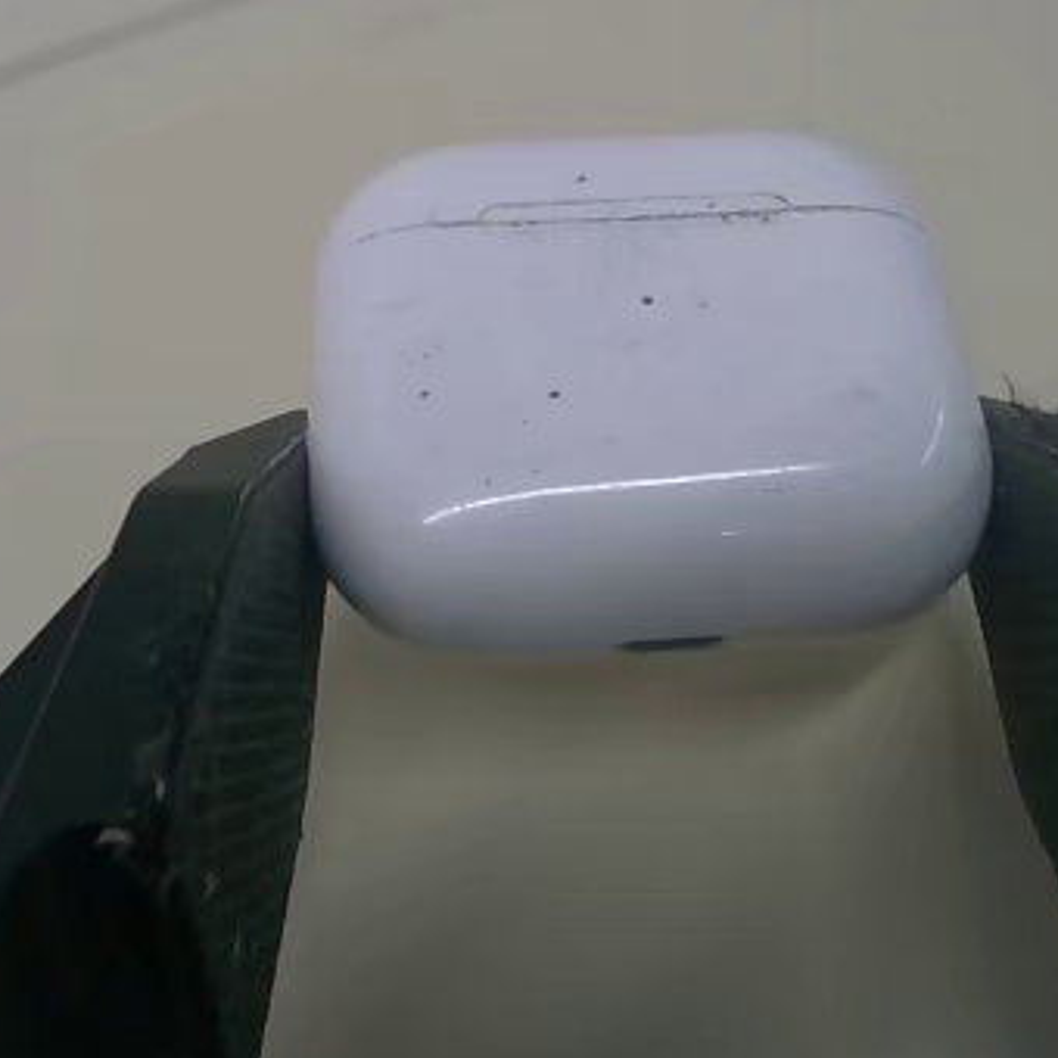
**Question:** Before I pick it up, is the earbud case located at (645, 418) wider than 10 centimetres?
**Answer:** no

